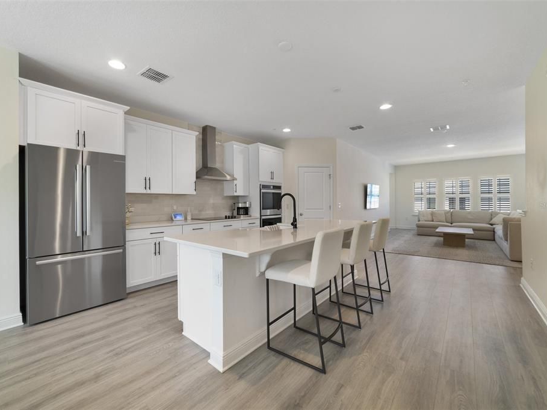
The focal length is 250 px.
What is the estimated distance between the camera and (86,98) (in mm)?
2807

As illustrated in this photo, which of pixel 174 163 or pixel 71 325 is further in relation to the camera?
pixel 174 163

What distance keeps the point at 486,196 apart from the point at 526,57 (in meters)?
7.84

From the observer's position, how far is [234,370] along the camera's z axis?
1.75 metres

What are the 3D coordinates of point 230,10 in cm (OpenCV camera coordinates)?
(-33, -150, 191)

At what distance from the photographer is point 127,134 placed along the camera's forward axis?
11.3 ft

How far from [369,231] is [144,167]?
3187 millimetres

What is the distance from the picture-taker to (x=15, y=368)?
5.73ft

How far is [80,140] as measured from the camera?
2.77 m

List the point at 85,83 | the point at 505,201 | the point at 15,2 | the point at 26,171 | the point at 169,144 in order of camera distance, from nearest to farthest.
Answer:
the point at 15,2
the point at 26,171
the point at 85,83
the point at 169,144
the point at 505,201

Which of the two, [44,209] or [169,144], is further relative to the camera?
[169,144]

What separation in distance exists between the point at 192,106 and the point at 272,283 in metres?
2.94

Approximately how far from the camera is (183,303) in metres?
2.18

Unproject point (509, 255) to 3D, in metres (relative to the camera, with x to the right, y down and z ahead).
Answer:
(4.58, 0.99, 4.99)

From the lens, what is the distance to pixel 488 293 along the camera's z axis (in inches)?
128

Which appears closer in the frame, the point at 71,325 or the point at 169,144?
the point at 71,325

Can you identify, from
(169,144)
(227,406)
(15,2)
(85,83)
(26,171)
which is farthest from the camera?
(169,144)

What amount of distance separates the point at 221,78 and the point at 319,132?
2.97 metres

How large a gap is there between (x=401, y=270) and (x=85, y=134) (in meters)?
4.99

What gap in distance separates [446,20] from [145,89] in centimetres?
328

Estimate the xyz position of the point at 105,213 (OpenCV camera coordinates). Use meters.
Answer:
(-1.96, 0.09, 2.83)

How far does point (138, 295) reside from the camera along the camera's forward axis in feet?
10.4

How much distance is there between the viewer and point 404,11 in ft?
6.48
